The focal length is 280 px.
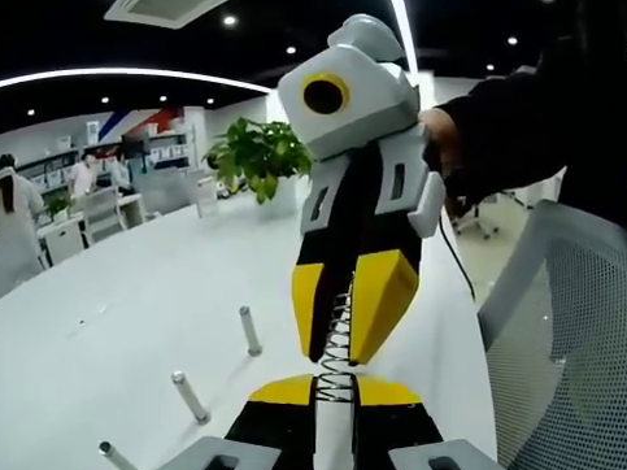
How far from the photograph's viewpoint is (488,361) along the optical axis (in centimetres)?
25.3

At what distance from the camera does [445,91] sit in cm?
436.3

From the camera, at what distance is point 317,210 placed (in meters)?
0.164

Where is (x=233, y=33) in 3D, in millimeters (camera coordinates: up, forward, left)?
(3075, 3241, 1296)

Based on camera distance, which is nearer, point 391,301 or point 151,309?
point 391,301

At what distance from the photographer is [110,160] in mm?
3818

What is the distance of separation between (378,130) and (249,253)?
1.556 ft

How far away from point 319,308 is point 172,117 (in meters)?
6.974

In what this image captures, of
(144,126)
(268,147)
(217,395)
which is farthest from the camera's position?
(144,126)

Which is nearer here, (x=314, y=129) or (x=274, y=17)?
(x=314, y=129)

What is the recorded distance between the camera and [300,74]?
5.40 inches

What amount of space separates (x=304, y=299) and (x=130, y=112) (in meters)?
6.648

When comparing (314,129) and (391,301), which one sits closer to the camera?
(391,301)

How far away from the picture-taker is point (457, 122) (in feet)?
0.630

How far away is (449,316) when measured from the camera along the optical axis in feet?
0.991

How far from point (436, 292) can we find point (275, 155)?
1.944 ft

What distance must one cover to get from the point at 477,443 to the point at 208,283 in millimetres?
452

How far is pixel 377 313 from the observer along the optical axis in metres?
0.103

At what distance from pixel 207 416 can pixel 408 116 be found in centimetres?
28.1

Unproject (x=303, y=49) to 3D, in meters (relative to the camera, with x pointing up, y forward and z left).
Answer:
(3.367, 4.197, 0.264)

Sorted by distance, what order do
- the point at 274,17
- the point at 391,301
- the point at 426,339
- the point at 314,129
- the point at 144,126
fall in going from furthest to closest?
the point at 144,126 → the point at 274,17 → the point at 426,339 → the point at 314,129 → the point at 391,301

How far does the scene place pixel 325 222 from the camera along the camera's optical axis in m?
0.152

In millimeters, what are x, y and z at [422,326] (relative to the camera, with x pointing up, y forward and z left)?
(-107, 293, -127)
